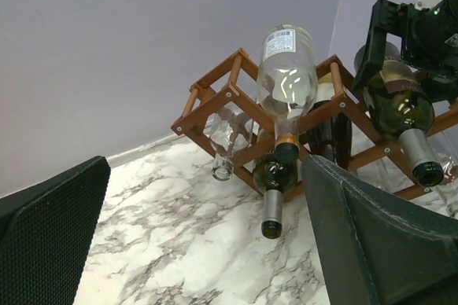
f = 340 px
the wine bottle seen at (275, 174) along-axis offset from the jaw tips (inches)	7.6
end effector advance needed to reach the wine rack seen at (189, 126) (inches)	9.8
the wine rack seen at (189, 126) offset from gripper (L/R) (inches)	1.6 left
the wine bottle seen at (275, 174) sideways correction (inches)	3.6 right
